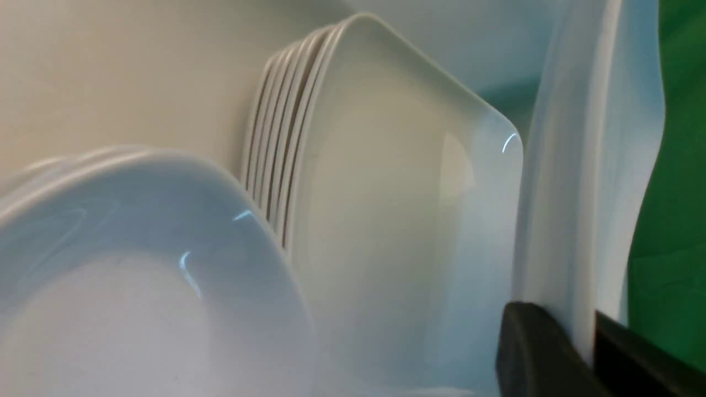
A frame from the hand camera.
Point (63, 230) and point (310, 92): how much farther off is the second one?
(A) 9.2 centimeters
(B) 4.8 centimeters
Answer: B
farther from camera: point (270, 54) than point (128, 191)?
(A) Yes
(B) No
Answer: A
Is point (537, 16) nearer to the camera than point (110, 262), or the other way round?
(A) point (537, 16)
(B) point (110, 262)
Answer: B
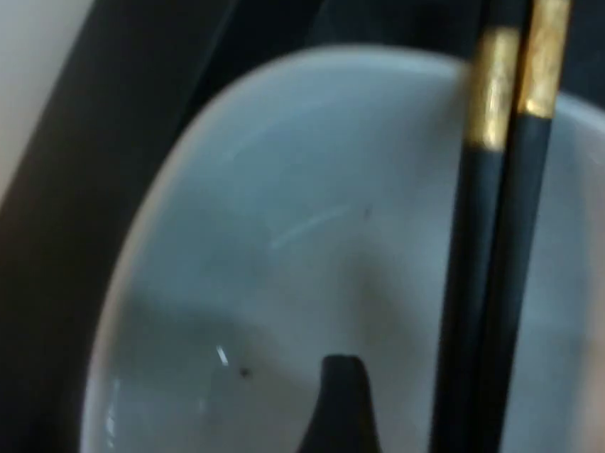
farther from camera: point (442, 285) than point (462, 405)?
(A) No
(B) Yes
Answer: B
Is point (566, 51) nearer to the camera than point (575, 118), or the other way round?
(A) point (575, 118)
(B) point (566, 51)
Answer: A
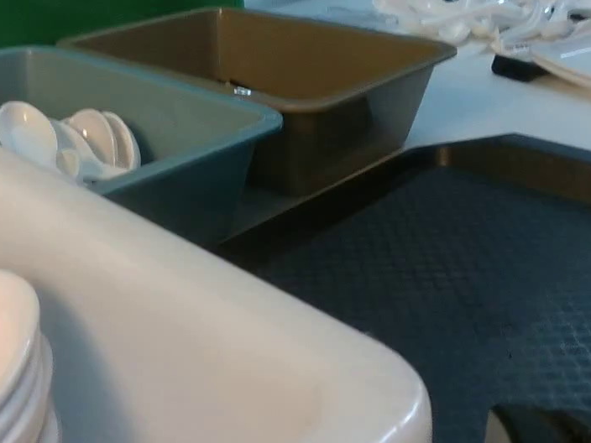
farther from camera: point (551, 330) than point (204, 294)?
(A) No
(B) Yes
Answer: B
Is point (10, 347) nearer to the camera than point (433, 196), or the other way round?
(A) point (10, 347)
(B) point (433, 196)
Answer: A
